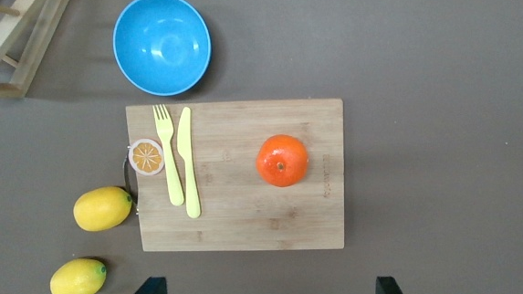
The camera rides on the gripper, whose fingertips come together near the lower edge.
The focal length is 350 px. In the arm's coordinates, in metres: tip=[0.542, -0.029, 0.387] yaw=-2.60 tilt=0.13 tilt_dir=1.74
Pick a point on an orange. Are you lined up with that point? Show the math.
Orange: pixel (283, 156)
Spot straight below the gripper: (299, 145)
Error right in the image: about -0.020 m
Error up in the image: about -0.012 m
Image right, in the arm's axes = (cos(yaw), sin(yaw)) = (cos(-2.60), sin(-2.60)) = (-0.857, -0.516)
Image up, in the arm's axes = (-sin(yaw), cos(yaw)) = (0.516, -0.857)
Move = error right * image right + error up * image up = -0.020 * (-0.857, -0.516) + (-0.012) * (0.516, -0.857) = (0.011, 0.021) m
Goal = tip + move = (0.542, -0.029) + (0.011, 0.021) = (0.553, -0.008) m
Distance to move = sqrt(0.011^2 + 0.021^2) = 0.024 m
Lined up (within 0.02 m)? 0.024 >= 0.02, so no
